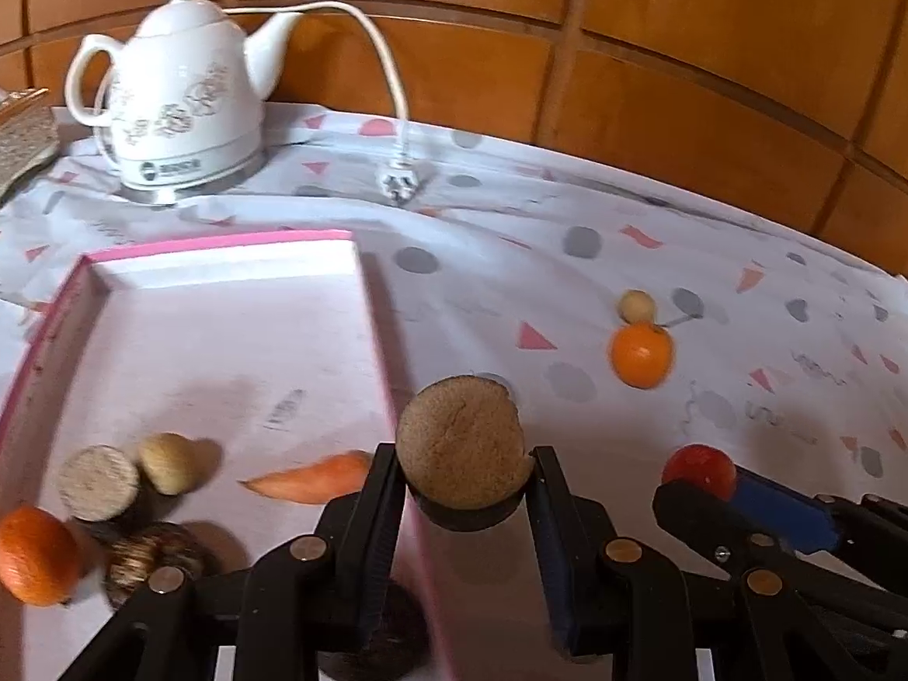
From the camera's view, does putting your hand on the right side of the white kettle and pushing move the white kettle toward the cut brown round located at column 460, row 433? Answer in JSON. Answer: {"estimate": "no"}
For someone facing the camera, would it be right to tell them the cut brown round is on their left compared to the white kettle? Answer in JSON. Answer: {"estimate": "yes"}
